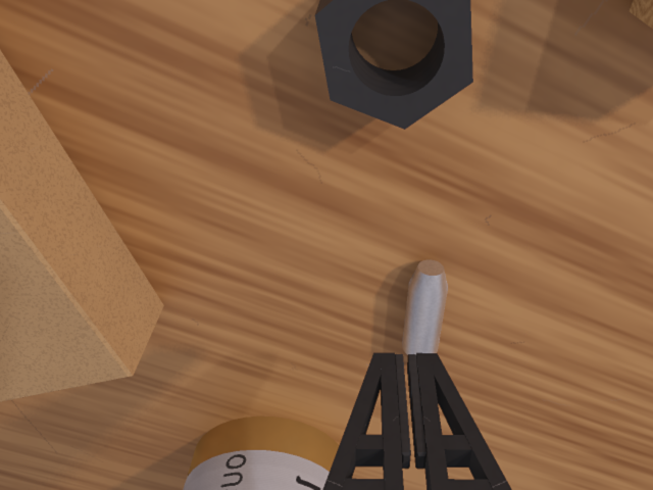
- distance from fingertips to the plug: 52 mm.
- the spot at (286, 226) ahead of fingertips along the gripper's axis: 57 mm.
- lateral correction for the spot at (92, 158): Left.
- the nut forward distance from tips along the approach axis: 44 mm.
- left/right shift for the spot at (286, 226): 31 mm left.
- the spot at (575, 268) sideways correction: 57 mm right.
